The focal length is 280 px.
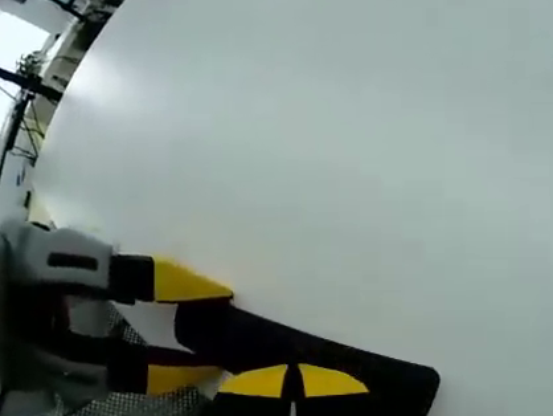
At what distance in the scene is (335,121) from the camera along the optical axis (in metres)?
0.159

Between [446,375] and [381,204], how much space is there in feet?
0.310

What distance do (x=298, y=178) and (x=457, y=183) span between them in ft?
0.289

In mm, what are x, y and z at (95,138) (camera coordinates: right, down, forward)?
(-248, -103, 319)

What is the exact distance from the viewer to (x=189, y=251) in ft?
0.612

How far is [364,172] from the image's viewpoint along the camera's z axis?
0.472ft

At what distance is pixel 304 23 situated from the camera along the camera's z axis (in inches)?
7.56

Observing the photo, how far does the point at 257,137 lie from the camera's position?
0.182 metres

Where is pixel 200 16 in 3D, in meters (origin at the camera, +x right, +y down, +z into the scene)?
(-0.095, -0.236, 0.274)

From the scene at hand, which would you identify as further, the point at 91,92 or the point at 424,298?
the point at 91,92

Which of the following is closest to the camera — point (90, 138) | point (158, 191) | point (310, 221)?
point (310, 221)

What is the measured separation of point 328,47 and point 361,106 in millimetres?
62

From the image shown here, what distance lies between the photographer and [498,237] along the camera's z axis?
104 millimetres

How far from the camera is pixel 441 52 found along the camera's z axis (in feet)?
0.448

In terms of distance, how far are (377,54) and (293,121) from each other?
0.074 m

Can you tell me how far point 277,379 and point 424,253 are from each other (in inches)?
3.51

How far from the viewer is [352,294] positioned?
13.2 centimetres

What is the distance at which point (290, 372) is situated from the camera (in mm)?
90

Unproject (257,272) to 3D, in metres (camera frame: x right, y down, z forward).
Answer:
(-0.011, 0.037, 0.159)

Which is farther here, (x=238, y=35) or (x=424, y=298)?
(x=238, y=35)

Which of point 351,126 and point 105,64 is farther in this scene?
point 105,64

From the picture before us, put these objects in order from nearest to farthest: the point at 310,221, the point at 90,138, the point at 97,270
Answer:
the point at 97,270, the point at 310,221, the point at 90,138

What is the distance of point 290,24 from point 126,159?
0.203 m
